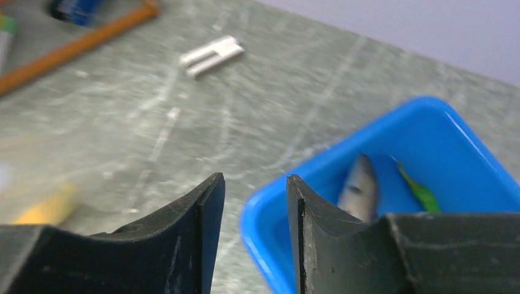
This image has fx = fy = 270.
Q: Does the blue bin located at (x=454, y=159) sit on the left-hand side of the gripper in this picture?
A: nope
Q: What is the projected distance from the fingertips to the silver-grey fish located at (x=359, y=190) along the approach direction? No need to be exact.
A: 0.11 meters
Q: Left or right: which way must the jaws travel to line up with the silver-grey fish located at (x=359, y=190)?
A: right
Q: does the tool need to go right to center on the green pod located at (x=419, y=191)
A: yep
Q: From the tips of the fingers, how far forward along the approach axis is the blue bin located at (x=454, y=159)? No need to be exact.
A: 0.13 meters
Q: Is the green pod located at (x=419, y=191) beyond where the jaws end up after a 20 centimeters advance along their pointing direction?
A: nope
